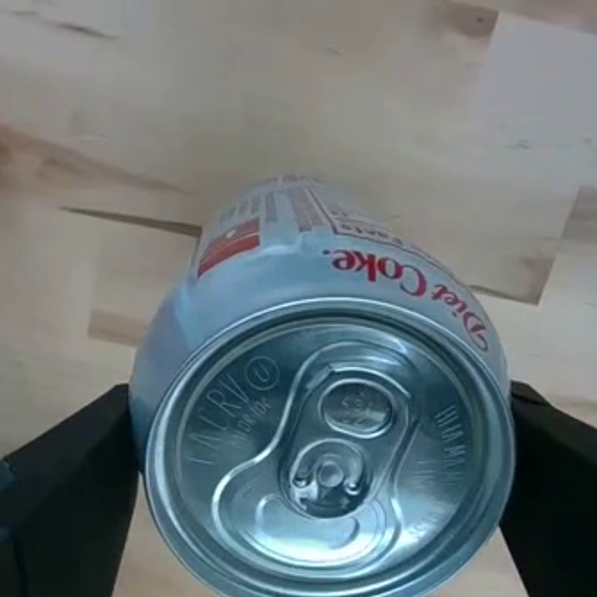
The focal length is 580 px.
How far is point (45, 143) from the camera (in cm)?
18.8
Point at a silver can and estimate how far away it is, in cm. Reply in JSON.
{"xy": [325, 419], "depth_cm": 8.0}
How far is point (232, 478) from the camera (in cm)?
8.3
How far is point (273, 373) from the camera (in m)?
0.080
